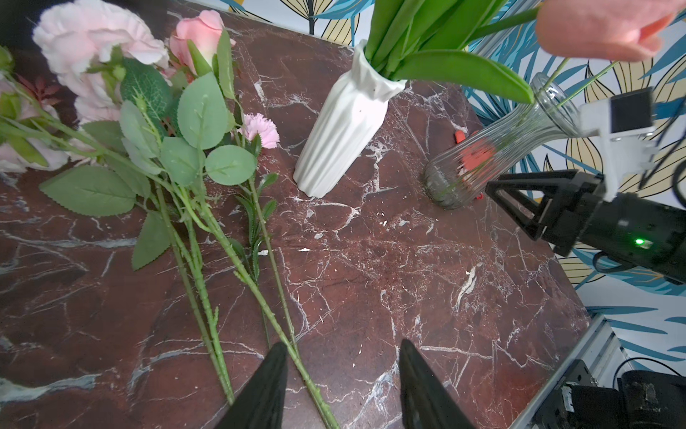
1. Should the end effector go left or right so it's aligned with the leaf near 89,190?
left
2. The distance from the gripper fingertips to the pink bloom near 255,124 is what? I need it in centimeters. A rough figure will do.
approx. 25 centimeters
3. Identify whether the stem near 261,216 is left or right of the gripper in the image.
left
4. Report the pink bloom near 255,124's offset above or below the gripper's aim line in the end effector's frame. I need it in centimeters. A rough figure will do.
up by 5 centimeters
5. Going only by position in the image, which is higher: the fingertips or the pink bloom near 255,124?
the pink bloom near 255,124
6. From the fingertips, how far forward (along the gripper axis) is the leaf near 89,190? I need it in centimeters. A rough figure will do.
approx. 15 centimeters
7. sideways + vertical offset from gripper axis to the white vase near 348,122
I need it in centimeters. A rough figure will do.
right by 1 centimeter; up by 6 centimeters
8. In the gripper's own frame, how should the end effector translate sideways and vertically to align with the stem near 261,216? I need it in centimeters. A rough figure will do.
left by 9 centimeters; down by 3 centimeters
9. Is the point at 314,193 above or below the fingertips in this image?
above
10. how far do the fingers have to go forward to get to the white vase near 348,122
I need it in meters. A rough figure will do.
approx. 0.18 meters
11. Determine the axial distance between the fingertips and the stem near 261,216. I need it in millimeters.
approx. 167 millimeters
